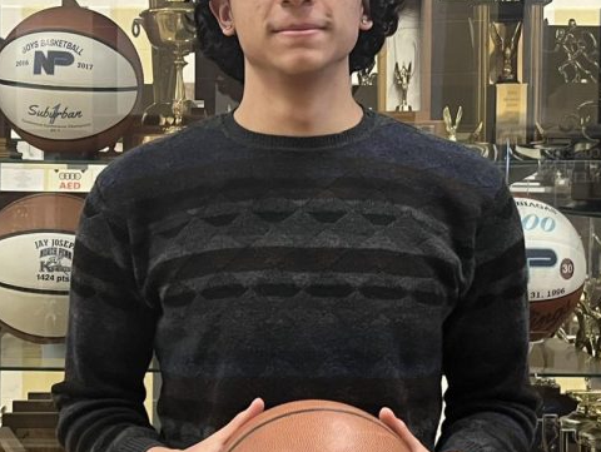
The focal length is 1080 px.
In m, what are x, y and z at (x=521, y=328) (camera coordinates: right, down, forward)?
(0.28, 0.13, 1.39)

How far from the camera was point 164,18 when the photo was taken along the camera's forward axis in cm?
194

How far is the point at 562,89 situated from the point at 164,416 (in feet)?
3.43

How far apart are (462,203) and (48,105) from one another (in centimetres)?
85

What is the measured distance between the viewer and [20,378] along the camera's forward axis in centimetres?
195

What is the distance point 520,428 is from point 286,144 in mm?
460

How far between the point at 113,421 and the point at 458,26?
1.04 metres

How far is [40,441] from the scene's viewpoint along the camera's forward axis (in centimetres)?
204

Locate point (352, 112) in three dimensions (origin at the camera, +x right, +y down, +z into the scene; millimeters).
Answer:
(64, -141, 1365)

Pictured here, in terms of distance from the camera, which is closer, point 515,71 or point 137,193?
point 137,193

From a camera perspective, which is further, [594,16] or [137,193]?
[594,16]

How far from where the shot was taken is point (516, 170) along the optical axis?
76.1 inches

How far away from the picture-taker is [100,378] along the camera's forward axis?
1.37 metres

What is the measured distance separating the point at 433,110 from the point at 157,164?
768 mm

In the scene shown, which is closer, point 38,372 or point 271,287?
point 271,287

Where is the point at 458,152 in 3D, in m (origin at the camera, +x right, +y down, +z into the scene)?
(0.20, -0.09, 1.38)

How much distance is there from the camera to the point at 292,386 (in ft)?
4.18

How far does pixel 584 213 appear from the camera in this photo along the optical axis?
1.91 metres

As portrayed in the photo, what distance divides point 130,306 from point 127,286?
0.09 ft

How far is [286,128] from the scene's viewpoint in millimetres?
1344

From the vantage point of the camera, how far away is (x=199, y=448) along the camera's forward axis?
116 centimetres
